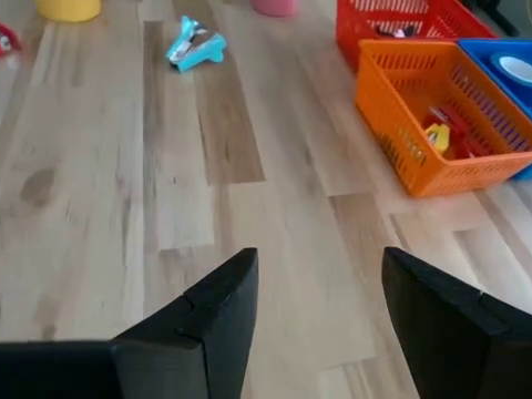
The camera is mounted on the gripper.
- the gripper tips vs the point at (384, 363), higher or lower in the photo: higher
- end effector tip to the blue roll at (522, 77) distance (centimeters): 34.8
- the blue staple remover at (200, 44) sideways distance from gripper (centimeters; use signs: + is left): 9.9
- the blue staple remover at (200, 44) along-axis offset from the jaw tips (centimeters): 27.6
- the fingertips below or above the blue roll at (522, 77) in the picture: below
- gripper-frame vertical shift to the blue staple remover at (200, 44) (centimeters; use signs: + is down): -7.4
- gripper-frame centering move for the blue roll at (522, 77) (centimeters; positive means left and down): -21.3, -4.6
